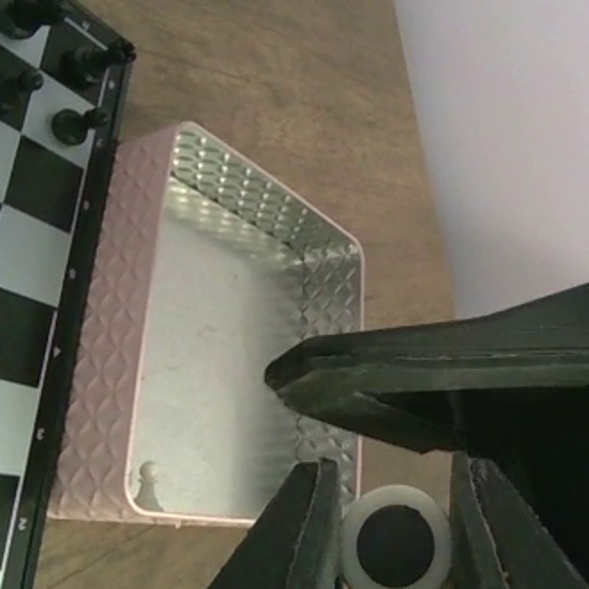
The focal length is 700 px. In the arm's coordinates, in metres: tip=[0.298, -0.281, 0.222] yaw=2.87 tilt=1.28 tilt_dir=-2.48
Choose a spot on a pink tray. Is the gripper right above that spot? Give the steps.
Pink tray: at (108, 349)
Where the gripper would land: left of the image
Error right in the image ~ 0.100 m
Error up in the image ~ 0.074 m
Image right, in the arm's axes = (cos(yaw), sin(yaw)) = (cos(2.87), sin(2.87)) = (-0.963, 0.268)
Image up, in the arm's axes = (-sin(yaw), cos(yaw)) = (-0.268, -0.963)
Move = error right * image right + error up * image up = 0.100 * (-0.963, 0.268) + 0.074 * (-0.268, -0.963) = (-0.116, -0.044) m
Goal = tip + move = (0.298, -0.281) + (-0.116, -0.044) = (0.182, -0.325) m
Length of the move = sqrt((-0.116)**2 + (-0.044)**2) = 0.124 m
Lined up (within 0.02 m)? 0.124 >= 0.02, so no
